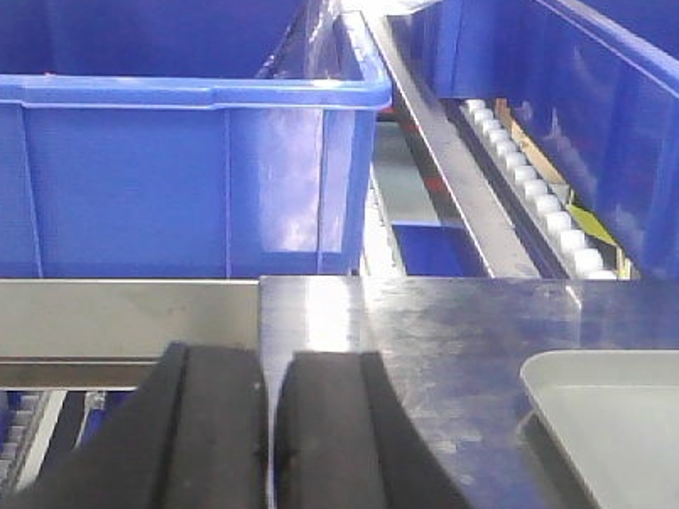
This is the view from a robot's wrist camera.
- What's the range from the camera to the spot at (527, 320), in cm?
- Roughly 53.5 cm
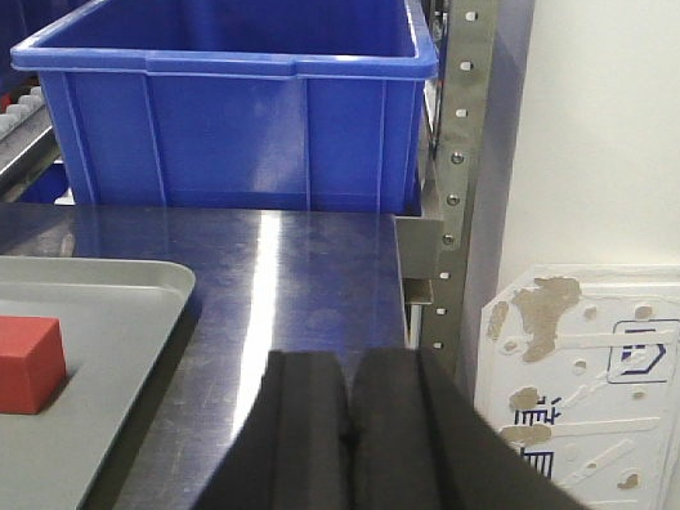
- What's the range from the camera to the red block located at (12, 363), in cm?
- Roughly 31.2 cm
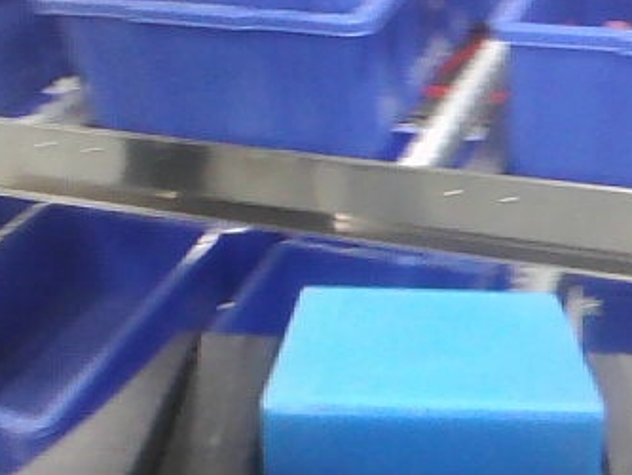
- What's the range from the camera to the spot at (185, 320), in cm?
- Roughly 136.0 cm
